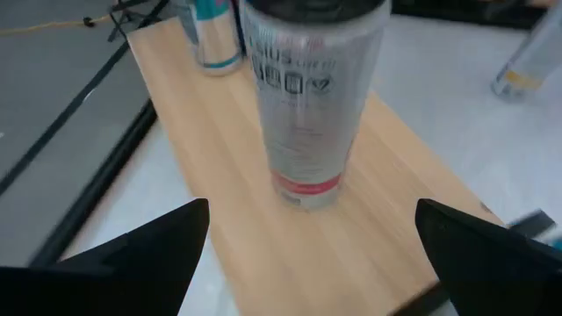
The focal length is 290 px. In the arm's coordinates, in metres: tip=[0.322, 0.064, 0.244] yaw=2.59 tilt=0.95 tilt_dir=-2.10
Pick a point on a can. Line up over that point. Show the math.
Can: pixel (309, 96)
Going straight down, the gripper lands at: (303, 274)
Gap right in the picture ≈ 0.001 m
Gap up in the picture ≈ 0.040 m
Picture right, in the arm's axes = (cos(yaw), sin(yaw)) = (cos(2.59), sin(2.59)) = (-0.852, 0.524)
Picture up, in the arm's axes = (-sin(yaw), cos(yaw)) = (-0.524, -0.852)
Move = gap right × picture right + gap up × picture up = 0.001 × (-0.852, 0.524) + 0.040 × (-0.524, -0.852) = (-0.022, -0.034) m
New position = tip + move = (0.322, 0.064) + (-0.022, -0.034) = (0.300, 0.030) m
Distance to move = √((-0.022)² + (-0.034)²) = 0.040 m
Lined up to begin with (within 0.02 m)? 0.040 ≥ 0.02, so no
